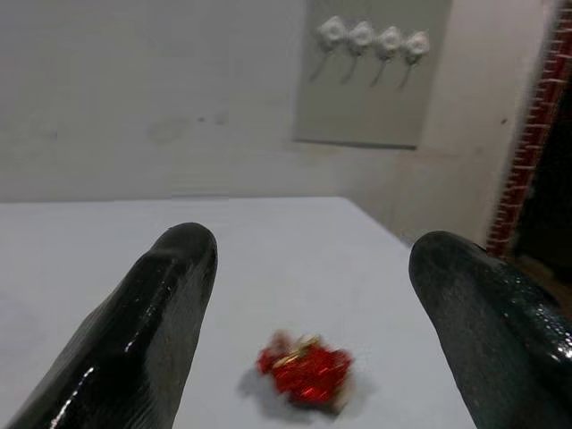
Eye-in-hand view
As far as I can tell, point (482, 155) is 89.7cm from the camera.
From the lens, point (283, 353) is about 28.9cm away.
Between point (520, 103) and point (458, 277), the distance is 99.7cm.
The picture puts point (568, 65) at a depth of 83.0cm.
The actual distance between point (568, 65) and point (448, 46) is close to 30.7cm.
